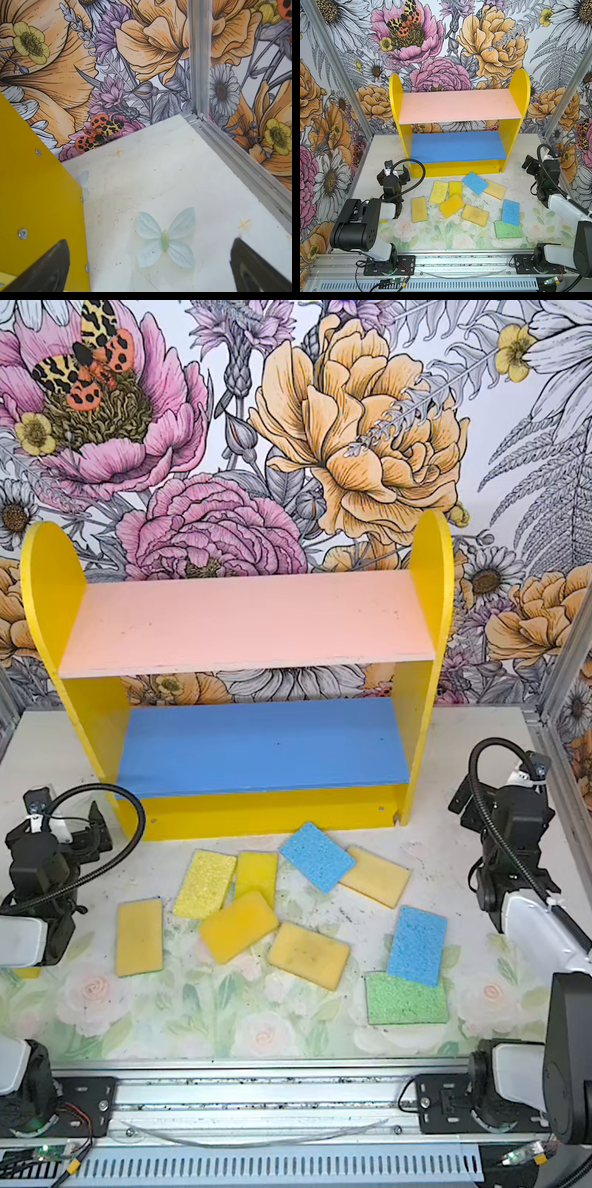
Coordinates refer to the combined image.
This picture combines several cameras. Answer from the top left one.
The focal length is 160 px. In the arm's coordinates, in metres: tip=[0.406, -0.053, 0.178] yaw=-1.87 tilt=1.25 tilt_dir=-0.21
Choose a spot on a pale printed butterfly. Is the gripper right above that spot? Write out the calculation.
Pale printed butterfly: pixel (165, 238)
Where the gripper would land: (180, 291)
Offset right in the image ≈ -0.016 m
Offset up in the image ≈ 0.063 m
Image right, in the arm's axes = (cos(yaw), sin(yaw)) = (cos(-1.87), sin(-1.87)) = (-0.295, -0.956)
Image up, in the arm's axes = (-sin(yaw), cos(yaw)) = (0.956, -0.295)
Move = offset right · image right + offset up · image up = -0.016 · (-0.295, -0.956) + 0.063 · (0.956, -0.295) = (0.065, -0.003) m
Target = tip + move = (0.406, -0.053) + (0.065, -0.003) = (0.471, -0.056) m
Distance to move = √(0.065² + (-0.003)²) = 0.065 m
Lined up (within 0.02 m)? 0.065 ≥ 0.02, so no
